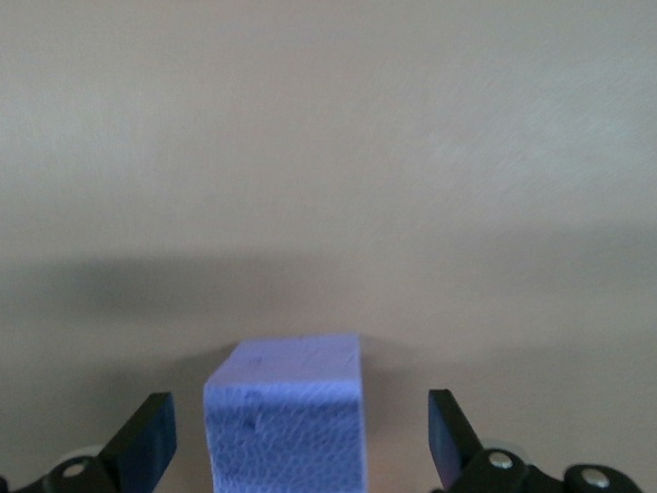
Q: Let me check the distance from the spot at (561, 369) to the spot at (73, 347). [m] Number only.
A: 0.253
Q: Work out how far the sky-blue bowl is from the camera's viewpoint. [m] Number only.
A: Sky-blue bowl not visible
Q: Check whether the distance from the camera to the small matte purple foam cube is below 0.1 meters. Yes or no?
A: No
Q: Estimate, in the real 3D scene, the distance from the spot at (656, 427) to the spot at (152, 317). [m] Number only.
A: 0.264
